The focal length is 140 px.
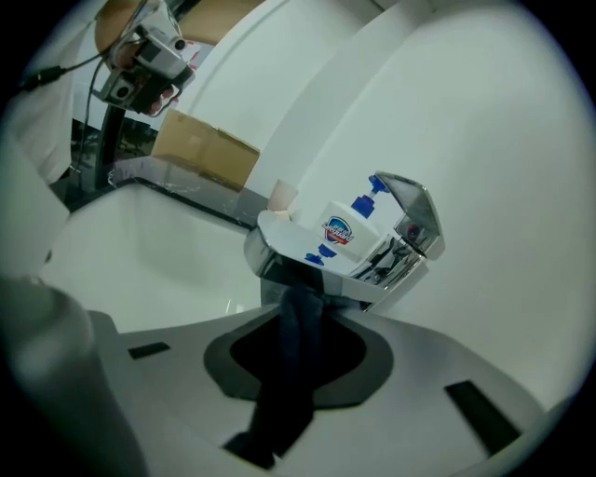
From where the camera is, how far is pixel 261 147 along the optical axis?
2.520 ft

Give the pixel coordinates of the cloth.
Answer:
(286,373)

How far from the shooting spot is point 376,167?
268 millimetres

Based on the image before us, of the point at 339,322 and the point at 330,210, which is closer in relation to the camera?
the point at 339,322

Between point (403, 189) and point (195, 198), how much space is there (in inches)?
13.11

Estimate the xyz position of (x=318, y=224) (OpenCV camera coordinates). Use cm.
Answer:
(3.1, -1.7, 21.8)

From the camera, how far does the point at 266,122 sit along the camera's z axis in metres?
0.695

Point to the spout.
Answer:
[288,247]

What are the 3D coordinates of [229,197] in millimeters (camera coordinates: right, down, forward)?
(-191, -107, 360)

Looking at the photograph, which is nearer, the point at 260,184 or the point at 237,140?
the point at 260,184

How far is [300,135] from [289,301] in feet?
1.999

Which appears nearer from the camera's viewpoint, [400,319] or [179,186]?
[400,319]

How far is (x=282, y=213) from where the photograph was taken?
1.416ft

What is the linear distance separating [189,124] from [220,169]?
33.8 cm

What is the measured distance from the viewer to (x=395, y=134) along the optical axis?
24.2 cm

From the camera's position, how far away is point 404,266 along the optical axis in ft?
0.313

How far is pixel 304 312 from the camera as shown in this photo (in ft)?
0.288

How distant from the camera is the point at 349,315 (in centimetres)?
8.0

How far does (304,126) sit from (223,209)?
47.1cm
